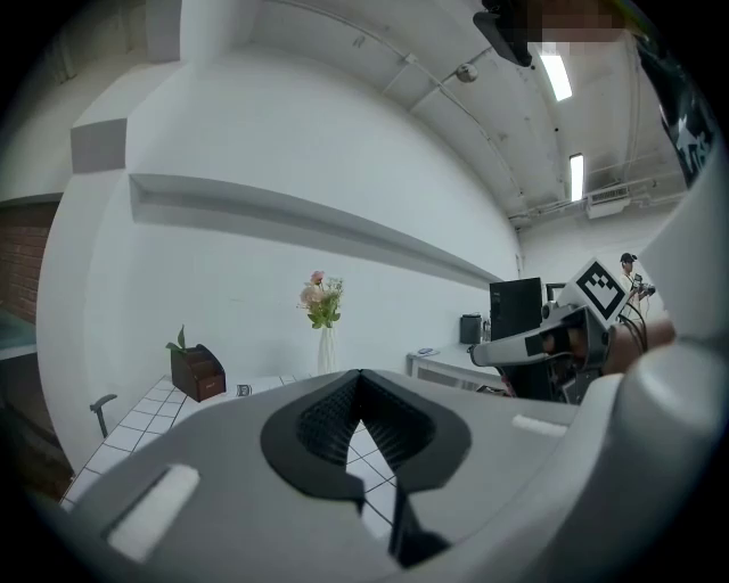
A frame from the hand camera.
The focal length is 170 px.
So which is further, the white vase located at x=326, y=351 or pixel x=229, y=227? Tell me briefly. pixel x=229, y=227
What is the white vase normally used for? It is normally used for holding flowers.
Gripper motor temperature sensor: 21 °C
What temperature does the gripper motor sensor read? The gripper motor sensor reads 21 °C.
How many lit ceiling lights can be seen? There are two lit ceiling lights.
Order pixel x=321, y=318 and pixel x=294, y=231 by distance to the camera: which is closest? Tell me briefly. pixel x=321, y=318
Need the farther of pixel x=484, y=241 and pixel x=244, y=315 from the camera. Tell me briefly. The more distant is pixel x=484, y=241.
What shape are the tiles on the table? Square
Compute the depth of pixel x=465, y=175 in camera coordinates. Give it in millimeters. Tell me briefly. Around 1668 millimeters.
